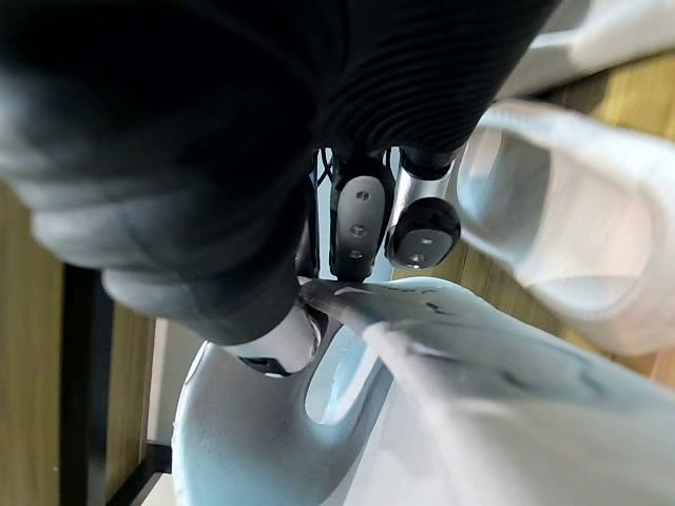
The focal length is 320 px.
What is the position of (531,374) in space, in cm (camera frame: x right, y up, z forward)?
(5.3, -2.8, 8.3)

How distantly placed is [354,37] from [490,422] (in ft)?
0.255

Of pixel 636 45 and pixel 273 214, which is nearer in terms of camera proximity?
pixel 273 214

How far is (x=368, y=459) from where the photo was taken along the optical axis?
115 mm

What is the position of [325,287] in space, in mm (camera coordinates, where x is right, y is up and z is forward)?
(-1, -8, 117)

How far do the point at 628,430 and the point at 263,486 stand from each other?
0.356 feet

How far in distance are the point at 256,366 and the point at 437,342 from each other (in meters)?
0.054

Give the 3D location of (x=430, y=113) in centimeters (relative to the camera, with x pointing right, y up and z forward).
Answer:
(2.2, 3.3, 6.9)

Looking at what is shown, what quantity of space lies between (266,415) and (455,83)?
118mm

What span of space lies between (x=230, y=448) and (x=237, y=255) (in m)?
0.085

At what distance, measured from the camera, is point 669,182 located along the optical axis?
131 millimetres

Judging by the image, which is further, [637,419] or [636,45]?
[636,45]

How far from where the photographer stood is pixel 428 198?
0.361ft

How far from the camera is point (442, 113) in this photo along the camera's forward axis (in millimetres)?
70

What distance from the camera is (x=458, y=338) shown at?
0.095 metres

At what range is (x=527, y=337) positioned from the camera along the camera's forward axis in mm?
100

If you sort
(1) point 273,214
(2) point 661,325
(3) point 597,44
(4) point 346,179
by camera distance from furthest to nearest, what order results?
(3) point 597,44 > (2) point 661,325 > (4) point 346,179 > (1) point 273,214

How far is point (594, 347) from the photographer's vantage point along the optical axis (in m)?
0.149

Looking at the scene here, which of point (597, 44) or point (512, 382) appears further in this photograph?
point (597, 44)

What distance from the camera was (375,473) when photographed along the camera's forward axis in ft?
0.360

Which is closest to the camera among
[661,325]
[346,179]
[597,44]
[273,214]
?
[273,214]

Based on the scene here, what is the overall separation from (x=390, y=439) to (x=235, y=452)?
0.178 feet

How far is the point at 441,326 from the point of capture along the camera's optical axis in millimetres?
100
